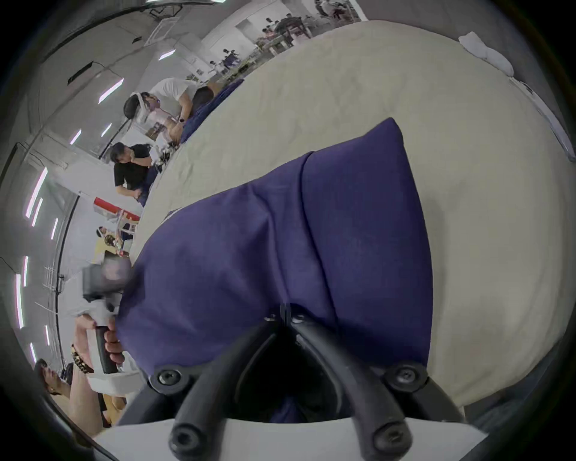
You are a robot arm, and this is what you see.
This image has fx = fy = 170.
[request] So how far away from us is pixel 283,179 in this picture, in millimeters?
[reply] 125 mm
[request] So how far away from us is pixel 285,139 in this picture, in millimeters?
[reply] 188 mm
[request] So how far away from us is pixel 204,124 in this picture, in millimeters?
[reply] 588 mm
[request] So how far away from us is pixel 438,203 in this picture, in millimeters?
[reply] 79 mm
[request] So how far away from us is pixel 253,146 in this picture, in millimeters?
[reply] 228 mm
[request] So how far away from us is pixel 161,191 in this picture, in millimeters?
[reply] 605 mm
